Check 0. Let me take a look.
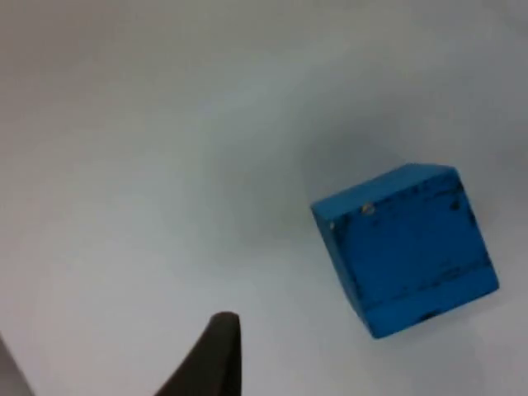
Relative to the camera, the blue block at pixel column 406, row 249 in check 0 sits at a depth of 18.1 cm.
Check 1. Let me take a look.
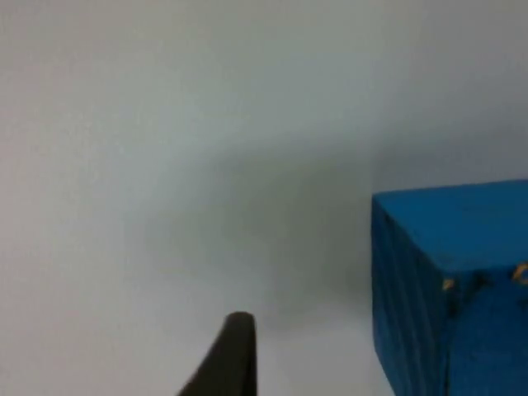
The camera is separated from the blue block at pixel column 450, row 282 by 9.1 cm.
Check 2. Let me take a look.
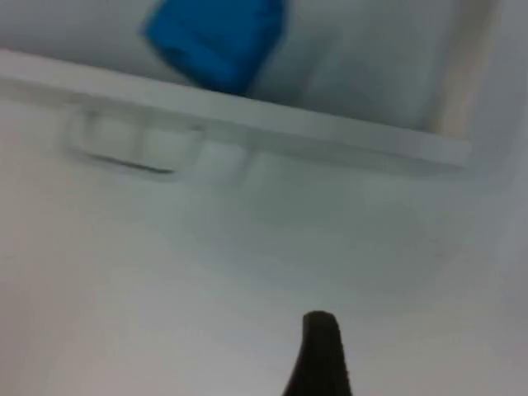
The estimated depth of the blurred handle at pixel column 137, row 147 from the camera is 29.4 cm.
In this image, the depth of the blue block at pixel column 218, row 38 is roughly 24.9 cm.
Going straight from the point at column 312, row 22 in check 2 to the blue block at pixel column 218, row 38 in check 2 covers 8.1 cm.
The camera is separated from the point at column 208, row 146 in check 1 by 12.8 cm.
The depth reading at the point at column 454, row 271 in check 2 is 29.0 cm.
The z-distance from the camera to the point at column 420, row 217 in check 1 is 11.8 cm.
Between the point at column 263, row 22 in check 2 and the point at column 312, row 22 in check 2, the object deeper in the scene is the point at column 312, row 22 in check 2.
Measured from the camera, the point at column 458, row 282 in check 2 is 29.0 cm away.
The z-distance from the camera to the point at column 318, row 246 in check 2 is 29.0 cm.
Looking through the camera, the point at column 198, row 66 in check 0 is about 22.2 cm away.
